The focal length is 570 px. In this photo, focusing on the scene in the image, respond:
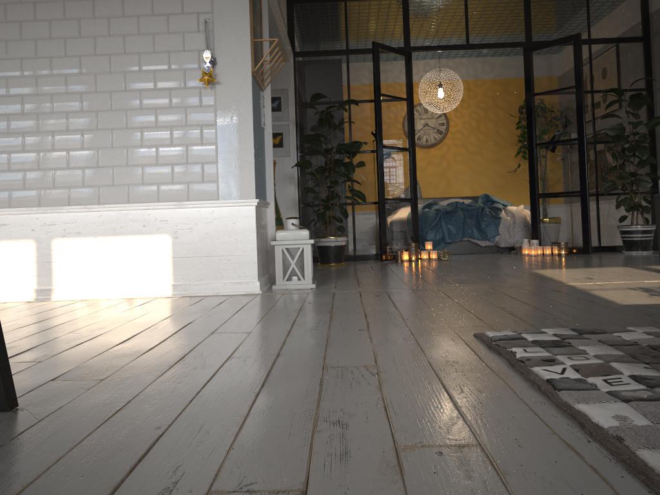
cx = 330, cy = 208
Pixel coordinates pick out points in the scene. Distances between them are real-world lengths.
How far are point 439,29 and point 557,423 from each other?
5843mm

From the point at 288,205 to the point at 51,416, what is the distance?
195 inches

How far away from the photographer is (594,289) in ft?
10.5

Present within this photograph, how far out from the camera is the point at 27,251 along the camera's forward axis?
3.65 metres

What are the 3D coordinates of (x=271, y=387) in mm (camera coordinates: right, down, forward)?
(-156, 474, 1510)

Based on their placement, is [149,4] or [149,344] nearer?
[149,344]

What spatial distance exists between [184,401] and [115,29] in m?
2.95

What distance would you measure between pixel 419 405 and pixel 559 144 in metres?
5.43

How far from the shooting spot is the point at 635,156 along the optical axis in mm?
5768

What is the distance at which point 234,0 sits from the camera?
3631 mm

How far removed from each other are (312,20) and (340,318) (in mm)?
4720

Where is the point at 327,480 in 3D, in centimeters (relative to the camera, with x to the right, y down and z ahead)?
(0, 45, 94)

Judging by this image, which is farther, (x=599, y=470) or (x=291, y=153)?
(x=291, y=153)

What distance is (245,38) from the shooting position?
3624mm

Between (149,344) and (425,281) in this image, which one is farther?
(425,281)

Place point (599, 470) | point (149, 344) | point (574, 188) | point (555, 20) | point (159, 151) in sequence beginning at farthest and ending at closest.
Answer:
point (555, 20), point (574, 188), point (159, 151), point (149, 344), point (599, 470)

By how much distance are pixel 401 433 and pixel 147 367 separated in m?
0.94

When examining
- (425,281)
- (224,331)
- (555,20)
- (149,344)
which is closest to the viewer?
(149,344)

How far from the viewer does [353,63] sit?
6.43 metres

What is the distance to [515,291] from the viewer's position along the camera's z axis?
128 inches

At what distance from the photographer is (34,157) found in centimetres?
364

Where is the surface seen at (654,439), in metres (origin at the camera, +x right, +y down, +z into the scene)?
(0.58, 0.41, 1.01)

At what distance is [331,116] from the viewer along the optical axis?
19.5 ft
